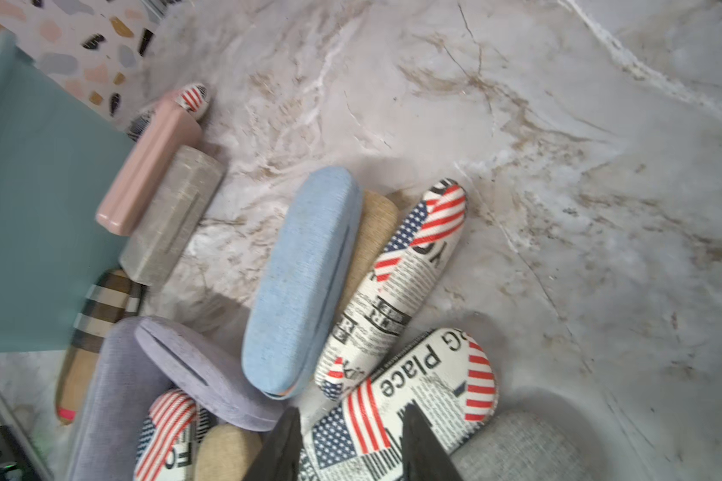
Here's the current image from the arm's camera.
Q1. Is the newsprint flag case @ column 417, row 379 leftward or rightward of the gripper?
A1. right

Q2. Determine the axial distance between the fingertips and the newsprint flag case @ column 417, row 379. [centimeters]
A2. approx. 6.5 centimetres

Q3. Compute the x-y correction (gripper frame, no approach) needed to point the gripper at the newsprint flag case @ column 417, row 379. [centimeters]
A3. 4.0 centimetres right, then 5.4 centimetres down

